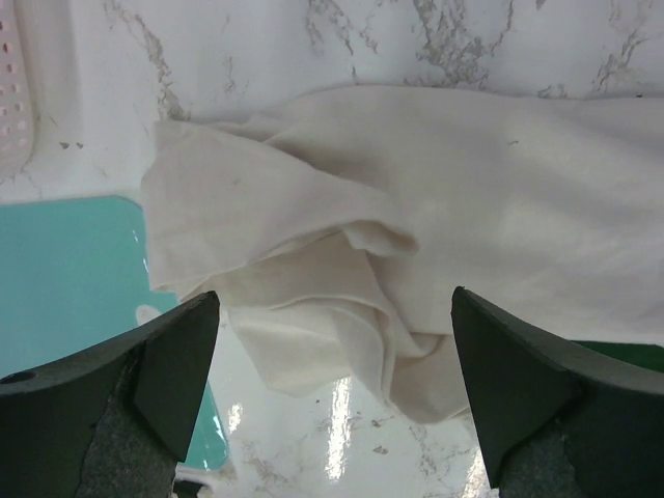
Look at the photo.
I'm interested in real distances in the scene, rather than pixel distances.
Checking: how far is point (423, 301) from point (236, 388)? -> approximately 19.2cm
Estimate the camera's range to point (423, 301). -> approximately 18.8cm
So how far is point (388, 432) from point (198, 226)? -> approximately 19.8cm
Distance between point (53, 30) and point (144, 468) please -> approximately 26.9cm
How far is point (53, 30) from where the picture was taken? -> approximately 24.3cm
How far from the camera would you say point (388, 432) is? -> approximately 28.7cm
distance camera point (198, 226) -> approximately 19.0cm
